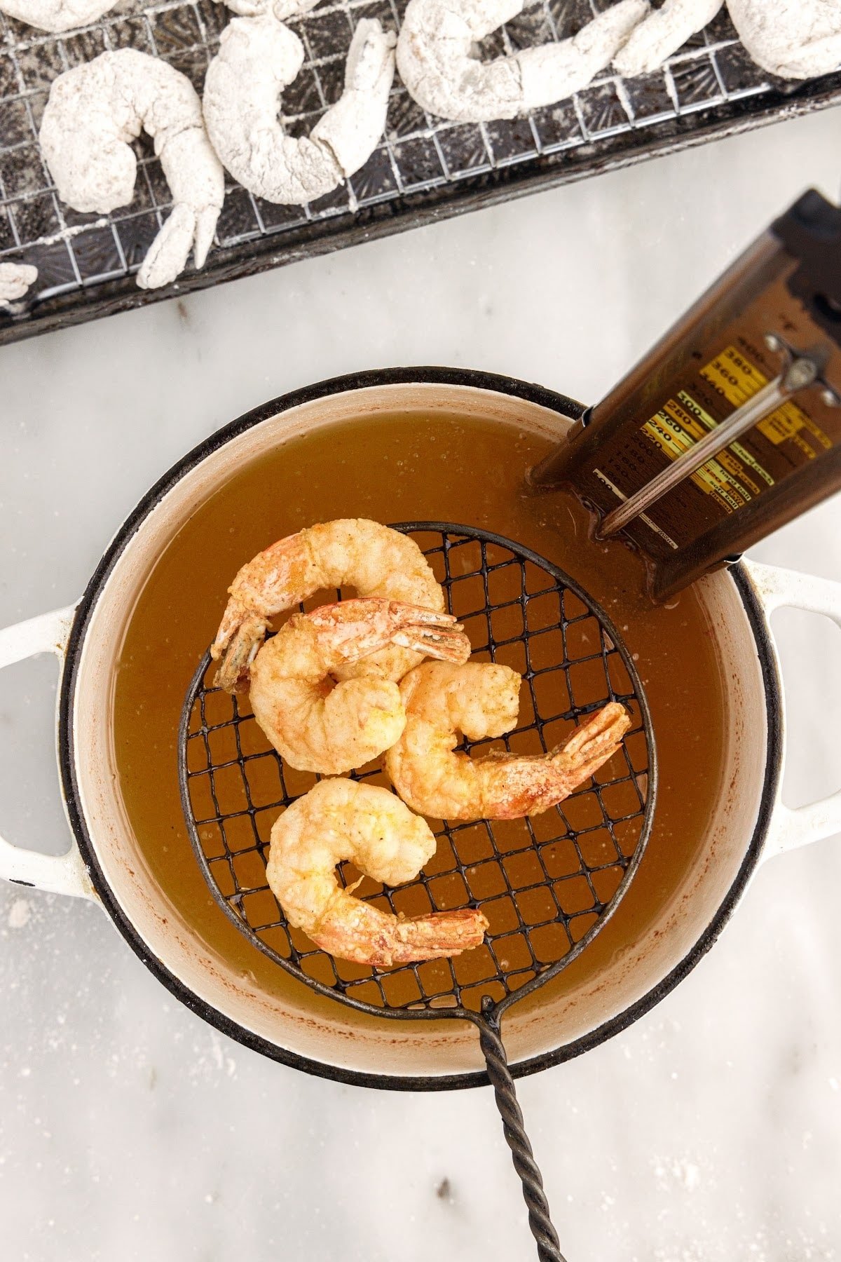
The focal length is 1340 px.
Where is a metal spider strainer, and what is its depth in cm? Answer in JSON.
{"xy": [472, 859], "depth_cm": 44.8}
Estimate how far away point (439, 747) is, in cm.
39.5
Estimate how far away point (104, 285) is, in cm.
44.8
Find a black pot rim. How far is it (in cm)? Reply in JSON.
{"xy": [88, 847], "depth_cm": 40.8}
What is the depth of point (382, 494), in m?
0.452
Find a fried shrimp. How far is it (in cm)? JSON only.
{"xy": [497, 771], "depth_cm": 39.2}
